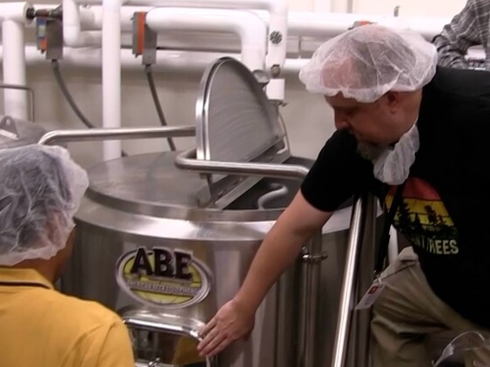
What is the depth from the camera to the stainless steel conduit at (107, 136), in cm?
183.8
